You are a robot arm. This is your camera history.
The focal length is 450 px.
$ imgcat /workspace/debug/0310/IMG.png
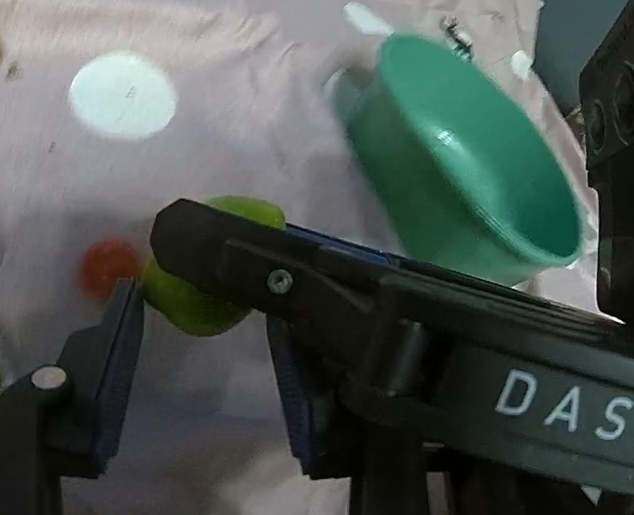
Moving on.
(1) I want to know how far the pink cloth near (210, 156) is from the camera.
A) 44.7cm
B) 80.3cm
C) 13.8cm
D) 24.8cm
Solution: D
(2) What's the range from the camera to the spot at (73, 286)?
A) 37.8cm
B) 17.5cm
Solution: B
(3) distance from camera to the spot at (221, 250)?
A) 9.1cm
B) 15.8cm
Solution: A
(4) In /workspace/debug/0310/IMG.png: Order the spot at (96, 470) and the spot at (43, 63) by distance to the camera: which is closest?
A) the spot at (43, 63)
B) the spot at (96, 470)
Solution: B
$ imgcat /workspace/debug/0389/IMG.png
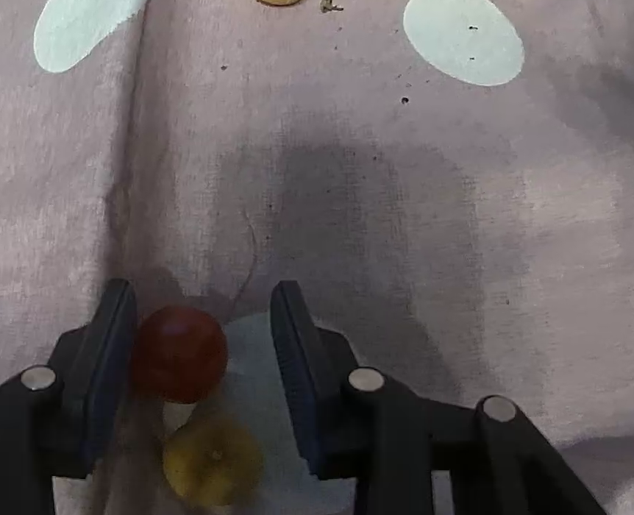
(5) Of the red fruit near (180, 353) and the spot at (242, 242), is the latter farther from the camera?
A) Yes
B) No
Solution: A
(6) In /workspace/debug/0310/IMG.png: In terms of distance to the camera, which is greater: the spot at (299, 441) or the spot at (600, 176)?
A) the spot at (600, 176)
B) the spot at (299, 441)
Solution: A
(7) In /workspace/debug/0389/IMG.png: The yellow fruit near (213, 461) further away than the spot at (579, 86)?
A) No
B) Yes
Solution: A
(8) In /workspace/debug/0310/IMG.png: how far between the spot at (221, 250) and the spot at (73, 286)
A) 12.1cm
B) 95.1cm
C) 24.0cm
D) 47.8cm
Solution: A
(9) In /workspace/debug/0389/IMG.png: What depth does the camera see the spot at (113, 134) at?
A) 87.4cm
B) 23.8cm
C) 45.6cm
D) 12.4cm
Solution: D
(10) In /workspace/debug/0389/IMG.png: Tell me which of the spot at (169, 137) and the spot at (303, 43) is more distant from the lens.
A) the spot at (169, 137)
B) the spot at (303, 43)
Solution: B
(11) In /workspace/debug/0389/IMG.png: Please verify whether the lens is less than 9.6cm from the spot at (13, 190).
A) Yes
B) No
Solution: B
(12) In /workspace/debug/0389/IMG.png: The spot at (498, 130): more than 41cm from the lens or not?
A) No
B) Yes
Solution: A
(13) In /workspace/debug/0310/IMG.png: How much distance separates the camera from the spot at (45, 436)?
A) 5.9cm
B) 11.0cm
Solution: A
